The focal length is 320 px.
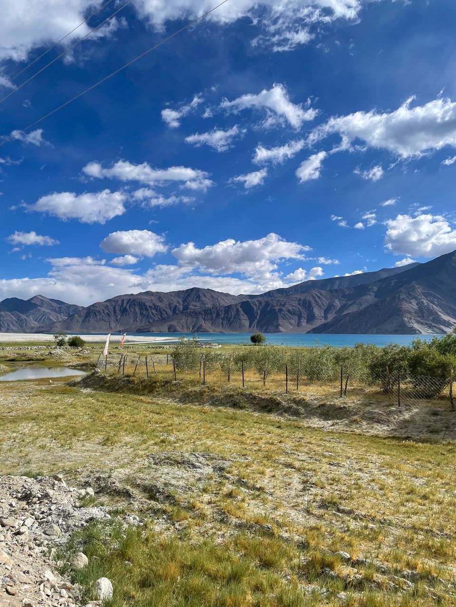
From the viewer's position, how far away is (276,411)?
27.8 m

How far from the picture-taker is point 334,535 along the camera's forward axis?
789 cm

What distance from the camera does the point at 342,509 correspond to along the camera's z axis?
941 cm

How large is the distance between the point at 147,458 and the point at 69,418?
12214mm

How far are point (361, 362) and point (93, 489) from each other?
32.4 meters

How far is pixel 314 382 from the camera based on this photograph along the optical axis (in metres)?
36.9

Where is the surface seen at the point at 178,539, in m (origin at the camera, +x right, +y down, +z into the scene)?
(-1.14, 5.49, 7.53)

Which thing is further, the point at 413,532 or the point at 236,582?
the point at 413,532

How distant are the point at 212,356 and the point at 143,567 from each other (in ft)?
141

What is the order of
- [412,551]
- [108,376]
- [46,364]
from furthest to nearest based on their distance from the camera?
[46,364]
[108,376]
[412,551]

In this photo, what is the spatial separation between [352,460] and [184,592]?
37.8 ft

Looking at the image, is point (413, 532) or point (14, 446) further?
point (14, 446)

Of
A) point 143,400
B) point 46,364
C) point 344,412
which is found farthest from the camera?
point 46,364

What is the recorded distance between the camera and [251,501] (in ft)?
32.0

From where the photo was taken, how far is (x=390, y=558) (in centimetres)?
693

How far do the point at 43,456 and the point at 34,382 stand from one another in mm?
37567

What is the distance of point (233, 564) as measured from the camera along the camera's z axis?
6.38 meters

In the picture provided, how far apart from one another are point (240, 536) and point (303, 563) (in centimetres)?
156

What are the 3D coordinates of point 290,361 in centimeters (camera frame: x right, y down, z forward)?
(844, 780, 4378)

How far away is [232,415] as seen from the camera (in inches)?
1032

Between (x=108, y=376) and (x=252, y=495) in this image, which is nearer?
(x=252, y=495)

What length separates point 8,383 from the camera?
4569 cm

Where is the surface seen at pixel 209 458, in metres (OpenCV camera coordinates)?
(-0.78, 6.61, 13.77)
